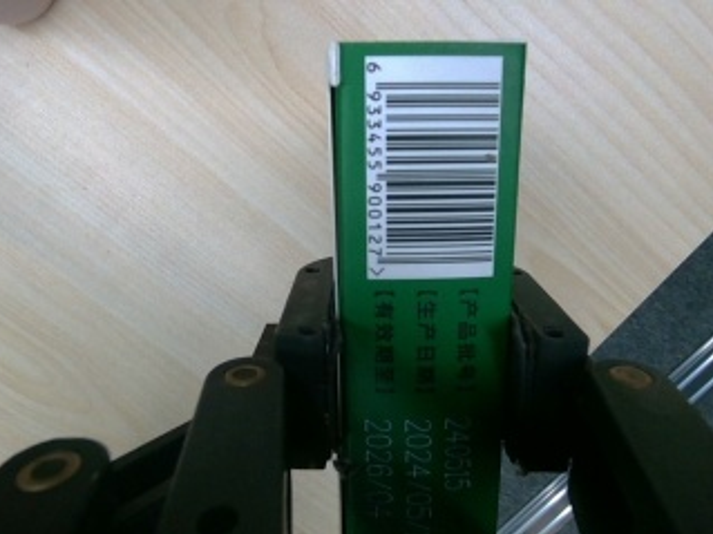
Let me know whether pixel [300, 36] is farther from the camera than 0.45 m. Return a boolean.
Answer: False
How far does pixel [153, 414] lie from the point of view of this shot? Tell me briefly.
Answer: Looks like 0.233 m.
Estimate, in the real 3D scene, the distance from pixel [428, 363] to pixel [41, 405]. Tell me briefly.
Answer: roughly 0.225 m
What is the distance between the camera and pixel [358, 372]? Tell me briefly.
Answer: Approximately 0.083 m.
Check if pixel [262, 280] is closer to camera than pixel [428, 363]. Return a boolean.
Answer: False
